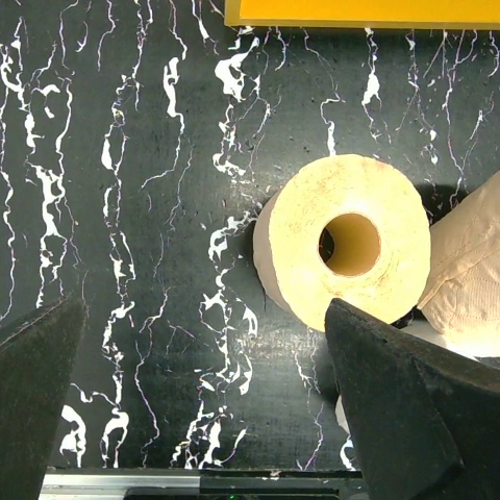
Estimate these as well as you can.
Taking the top-left corner as the origin, which would have the maximum y pixel coordinate, the tan roll at (483, 297) or the loose-sheet roll at (354, 197)? the tan roll
Someone directly behind the camera, looking where it looks, wants to face the loose-sheet roll at (354, 197). Should they turn right or left? right
Assuming grippers parked at each side edge of the image and the closer one picks things up, will the right gripper pick up the tan roll at (483, 297)? yes
If y coordinates were measured upward from the bottom edge of the photo, which of the tan roll at (483, 297) or the loose-sheet roll at (354, 197) would have the smaller y? the tan roll
Pushing the tan roll at (483, 297) in a straight line until it touches the loose-sheet roll at (354, 197): which way does the tan roll at (483, 297) travel in the camera's view, left or right? left
